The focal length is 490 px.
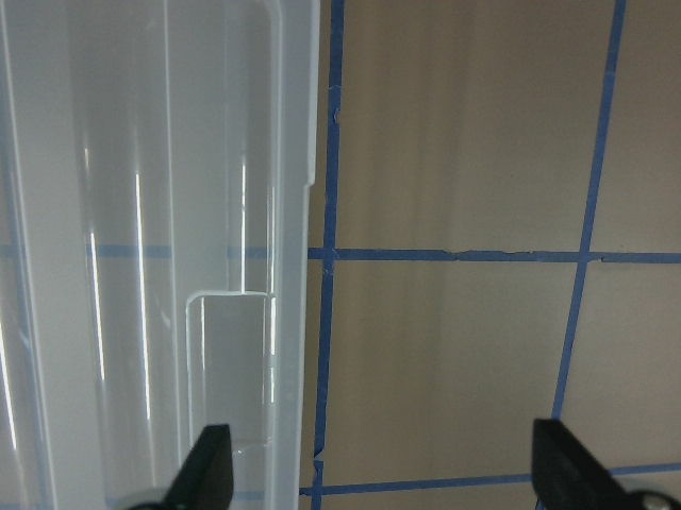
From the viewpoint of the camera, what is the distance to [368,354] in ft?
1.496

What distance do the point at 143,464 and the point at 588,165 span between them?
0.486m

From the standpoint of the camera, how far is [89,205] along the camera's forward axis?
15.28 inches

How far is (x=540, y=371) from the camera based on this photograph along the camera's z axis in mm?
488

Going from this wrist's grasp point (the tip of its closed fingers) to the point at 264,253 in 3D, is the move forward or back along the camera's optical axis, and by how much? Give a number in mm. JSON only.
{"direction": "forward", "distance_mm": 258}

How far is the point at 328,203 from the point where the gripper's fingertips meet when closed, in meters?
0.276

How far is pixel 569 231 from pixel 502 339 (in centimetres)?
11.8

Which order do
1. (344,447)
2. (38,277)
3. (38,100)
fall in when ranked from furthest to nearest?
1. (344,447)
2. (38,277)
3. (38,100)

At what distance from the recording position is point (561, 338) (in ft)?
1.582

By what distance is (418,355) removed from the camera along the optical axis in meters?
0.464

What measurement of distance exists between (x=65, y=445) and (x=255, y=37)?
0.384 m

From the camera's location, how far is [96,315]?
1.346 ft

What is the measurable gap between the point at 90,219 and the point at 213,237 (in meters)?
0.095

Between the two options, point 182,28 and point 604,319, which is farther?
point 604,319

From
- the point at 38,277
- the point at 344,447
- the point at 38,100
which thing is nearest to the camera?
the point at 38,100

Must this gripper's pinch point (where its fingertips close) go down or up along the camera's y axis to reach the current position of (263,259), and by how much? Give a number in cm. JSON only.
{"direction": "up", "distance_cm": 5.4}

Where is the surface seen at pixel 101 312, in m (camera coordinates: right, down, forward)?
(-0.200, 0.048, 0.411)

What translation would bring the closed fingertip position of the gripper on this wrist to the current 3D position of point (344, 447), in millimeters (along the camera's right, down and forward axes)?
(-10, 129, 318)

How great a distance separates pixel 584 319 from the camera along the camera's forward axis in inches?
18.92

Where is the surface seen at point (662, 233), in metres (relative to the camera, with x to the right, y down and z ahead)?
(0.304, -0.021, 0.470)

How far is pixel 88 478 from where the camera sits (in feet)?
1.466

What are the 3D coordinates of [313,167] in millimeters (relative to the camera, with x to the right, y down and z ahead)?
(-24, -72, 406)

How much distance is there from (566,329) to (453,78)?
0.263 metres

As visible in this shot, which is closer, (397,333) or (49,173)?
(49,173)

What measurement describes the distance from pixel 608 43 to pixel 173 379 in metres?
0.472

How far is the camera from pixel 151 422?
0.442 meters

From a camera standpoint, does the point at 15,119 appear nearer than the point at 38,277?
Yes
